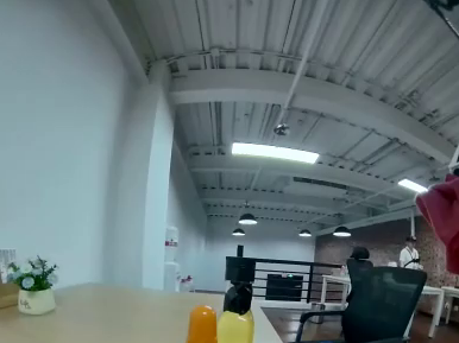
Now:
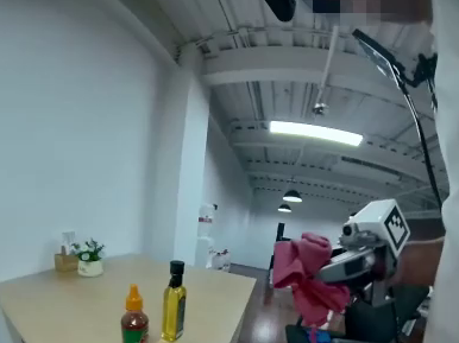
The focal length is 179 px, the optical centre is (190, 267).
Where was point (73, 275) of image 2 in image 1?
[12, 314]
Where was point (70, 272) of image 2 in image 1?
[8, 309]
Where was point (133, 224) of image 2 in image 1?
[92, 247]
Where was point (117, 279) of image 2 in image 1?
[73, 317]
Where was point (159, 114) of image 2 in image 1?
[124, 126]
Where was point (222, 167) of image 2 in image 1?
[181, 193]
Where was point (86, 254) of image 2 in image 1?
[29, 279]
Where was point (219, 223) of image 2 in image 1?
[181, 249]
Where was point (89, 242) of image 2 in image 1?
[35, 262]
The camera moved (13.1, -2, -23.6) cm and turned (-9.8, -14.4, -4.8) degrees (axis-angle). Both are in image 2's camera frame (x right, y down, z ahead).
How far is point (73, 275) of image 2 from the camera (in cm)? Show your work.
In image 1: (12, 314)
Lens distortion: too large to triangulate
Depth: about 79.2 cm
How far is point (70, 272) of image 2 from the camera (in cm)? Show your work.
In image 1: (8, 309)
Lens distortion: too large to triangulate
Depth: about 84.3 cm
